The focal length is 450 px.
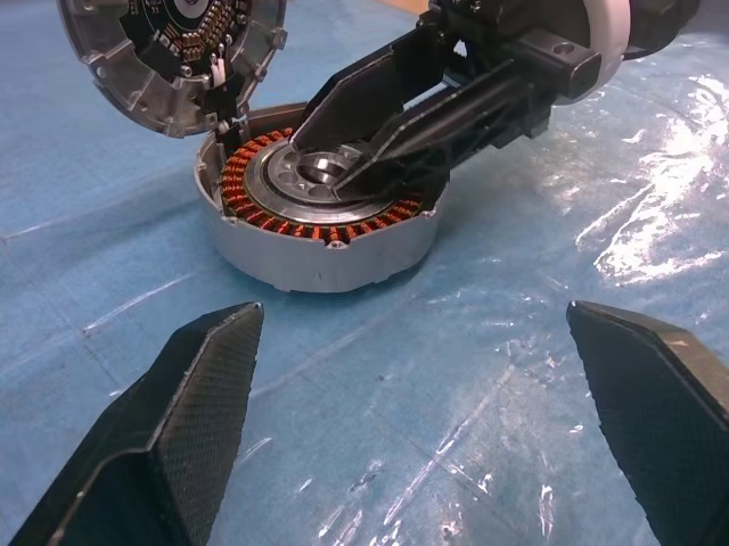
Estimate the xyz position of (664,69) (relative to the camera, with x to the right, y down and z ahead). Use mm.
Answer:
(220, -156, 327)

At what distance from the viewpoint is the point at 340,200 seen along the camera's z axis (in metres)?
0.157

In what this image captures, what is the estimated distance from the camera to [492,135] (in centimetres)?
15.9

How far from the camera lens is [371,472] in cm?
11.9

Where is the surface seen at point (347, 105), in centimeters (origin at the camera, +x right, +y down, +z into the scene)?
(-0.7, -6.5, 16.6)

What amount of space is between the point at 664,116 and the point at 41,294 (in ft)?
1.122

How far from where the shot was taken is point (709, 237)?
19.6 centimetres

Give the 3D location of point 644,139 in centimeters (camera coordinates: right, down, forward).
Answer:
(16.0, -8.1, 25.6)

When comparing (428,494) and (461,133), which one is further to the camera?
(461,133)

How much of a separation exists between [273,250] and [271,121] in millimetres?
77

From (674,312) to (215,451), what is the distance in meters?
0.166

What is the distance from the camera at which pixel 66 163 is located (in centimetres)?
20.1

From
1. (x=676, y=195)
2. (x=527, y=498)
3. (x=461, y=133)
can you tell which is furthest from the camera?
(x=676, y=195)

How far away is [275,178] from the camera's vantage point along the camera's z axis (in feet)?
0.531

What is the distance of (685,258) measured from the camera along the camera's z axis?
0.185 metres

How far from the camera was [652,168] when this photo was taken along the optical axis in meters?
0.234

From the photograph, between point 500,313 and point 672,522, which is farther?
point 500,313

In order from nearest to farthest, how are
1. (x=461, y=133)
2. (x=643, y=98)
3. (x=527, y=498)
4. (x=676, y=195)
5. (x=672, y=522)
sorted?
(x=672, y=522), (x=527, y=498), (x=461, y=133), (x=676, y=195), (x=643, y=98)

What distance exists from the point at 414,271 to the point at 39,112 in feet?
0.699

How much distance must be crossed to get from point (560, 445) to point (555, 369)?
0.027 metres

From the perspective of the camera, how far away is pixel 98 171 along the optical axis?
0.199m

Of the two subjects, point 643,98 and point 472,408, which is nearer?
point 472,408

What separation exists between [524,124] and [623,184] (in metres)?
0.090
